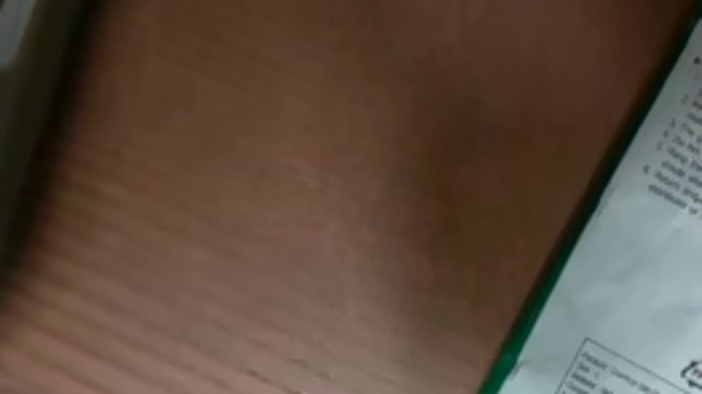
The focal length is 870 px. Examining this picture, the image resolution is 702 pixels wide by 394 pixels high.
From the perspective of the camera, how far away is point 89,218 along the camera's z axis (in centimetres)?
25.3

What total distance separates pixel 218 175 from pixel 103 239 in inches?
1.40

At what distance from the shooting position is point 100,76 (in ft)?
0.84

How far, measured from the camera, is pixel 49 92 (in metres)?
0.25

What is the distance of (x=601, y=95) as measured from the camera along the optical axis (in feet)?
0.78

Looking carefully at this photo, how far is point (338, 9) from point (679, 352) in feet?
0.43

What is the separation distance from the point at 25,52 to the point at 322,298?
91 millimetres

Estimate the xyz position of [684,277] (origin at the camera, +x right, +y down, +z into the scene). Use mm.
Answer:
(87, 21, 215)

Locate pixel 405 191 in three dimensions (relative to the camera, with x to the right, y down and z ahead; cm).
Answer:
(1.6, -0.1, 24.1)

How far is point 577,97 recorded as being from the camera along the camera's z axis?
0.778ft

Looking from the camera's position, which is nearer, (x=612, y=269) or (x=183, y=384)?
(x=612, y=269)

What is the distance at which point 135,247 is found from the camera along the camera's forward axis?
0.819ft

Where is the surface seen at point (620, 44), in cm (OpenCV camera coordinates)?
(7.5, -4.2, 23.7)

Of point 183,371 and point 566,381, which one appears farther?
point 183,371

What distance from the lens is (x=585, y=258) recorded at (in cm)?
22.2

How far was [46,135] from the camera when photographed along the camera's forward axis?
0.844 ft

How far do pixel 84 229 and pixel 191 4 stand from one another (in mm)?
68

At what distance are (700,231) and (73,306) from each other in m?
0.17

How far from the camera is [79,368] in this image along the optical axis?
0.25m

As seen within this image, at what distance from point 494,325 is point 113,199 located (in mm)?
109

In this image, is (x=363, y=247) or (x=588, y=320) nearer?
(x=588, y=320)
